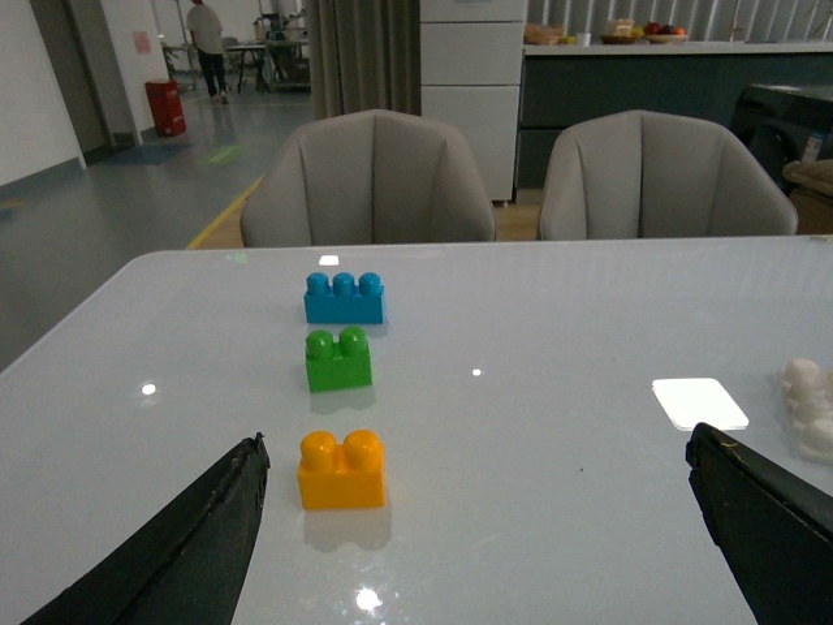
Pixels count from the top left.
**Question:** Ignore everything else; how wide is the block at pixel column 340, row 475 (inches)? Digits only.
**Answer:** 2.4

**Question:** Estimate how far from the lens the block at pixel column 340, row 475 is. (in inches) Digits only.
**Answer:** 14.9

